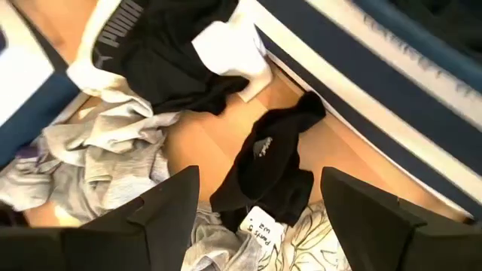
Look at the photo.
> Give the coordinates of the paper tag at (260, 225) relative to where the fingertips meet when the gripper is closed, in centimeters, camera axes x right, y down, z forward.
(1.5, 9.5, 20.3)
